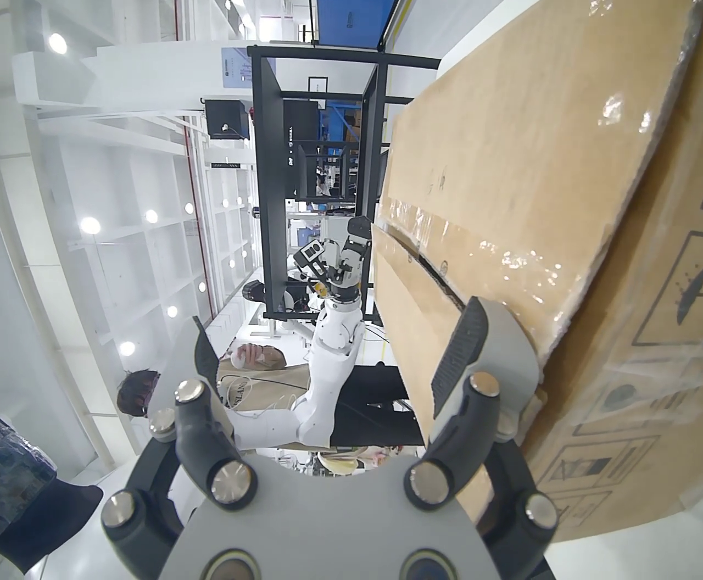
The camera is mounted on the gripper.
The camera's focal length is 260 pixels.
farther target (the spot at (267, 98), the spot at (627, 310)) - the spot at (267, 98)
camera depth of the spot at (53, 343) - 121.6 inches
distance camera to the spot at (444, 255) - 6.5 inches
